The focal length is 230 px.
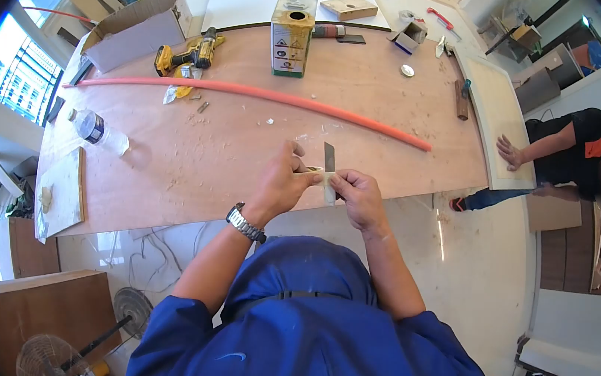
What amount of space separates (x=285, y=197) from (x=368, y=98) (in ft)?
1.702

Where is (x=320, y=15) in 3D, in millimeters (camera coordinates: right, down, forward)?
(72, -703, 739)

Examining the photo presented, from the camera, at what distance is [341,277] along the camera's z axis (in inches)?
12.86

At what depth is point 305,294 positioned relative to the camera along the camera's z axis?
288 millimetres

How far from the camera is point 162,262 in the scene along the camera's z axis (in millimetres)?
1243

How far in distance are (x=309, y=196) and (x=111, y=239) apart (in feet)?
5.257

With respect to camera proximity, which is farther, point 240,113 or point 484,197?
point 484,197

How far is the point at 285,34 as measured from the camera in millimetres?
492

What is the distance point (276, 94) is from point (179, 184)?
0.387 meters

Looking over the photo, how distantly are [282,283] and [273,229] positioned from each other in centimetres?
107.9

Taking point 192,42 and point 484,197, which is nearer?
point 192,42

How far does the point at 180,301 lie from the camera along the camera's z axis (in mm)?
251

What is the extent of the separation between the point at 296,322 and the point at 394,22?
1165 mm

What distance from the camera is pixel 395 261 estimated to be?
356 mm

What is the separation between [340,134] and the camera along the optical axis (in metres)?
0.655

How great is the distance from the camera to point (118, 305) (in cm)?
116.7

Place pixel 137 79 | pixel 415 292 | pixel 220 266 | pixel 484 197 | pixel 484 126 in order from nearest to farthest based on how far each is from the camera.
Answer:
pixel 220 266
pixel 415 292
pixel 137 79
pixel 484 126
pixel 484 197

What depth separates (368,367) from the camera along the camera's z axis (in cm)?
16.6

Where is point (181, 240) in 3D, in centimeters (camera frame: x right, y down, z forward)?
(-75.2, 31.6, 128.0)

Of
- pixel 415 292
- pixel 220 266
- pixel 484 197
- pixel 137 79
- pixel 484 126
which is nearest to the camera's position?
pixel 220 266

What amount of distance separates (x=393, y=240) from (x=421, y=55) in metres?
0.842

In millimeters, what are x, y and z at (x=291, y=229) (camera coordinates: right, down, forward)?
(-57, 252, 1376)

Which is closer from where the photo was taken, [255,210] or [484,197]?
[255,210]
